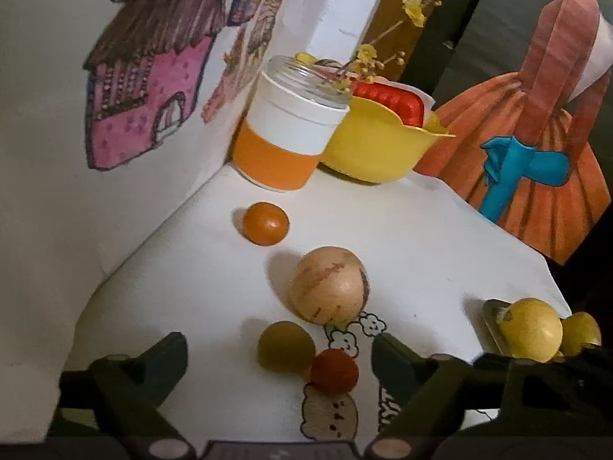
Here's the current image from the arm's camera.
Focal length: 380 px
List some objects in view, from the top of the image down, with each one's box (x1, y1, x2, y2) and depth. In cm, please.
- white and orange jar: [232, 56, 350, 192]; 29.3 cm
- yellow bowl: [321, 97, 454, 183]; 37.3 cm
- orange ball: [242, 202, 289, 246]; 26.0 cm
- wooden ball: [288, 247, 369, 325]; 20.8 cm
- yellow fruit: [498, 298, 563, 363]; 25.0 cm
- yellow fruit: [561, 312, 601, 356]; 27.6 cm
- wooden ball: [257, 321, 316, 374]; 17.9 cm
- orange ball: [310, 349, 359, 395]; 17.9 cm

